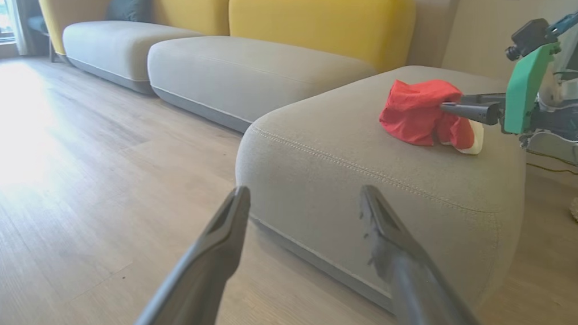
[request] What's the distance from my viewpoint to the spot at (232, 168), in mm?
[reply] 1113mm
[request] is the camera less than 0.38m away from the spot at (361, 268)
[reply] no
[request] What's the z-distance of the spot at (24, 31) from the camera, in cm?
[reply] 264.6cm
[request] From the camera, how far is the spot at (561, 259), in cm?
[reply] 73.8cm
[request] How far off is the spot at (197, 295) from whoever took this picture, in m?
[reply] 0.070m
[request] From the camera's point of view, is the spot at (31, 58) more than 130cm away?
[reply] yes
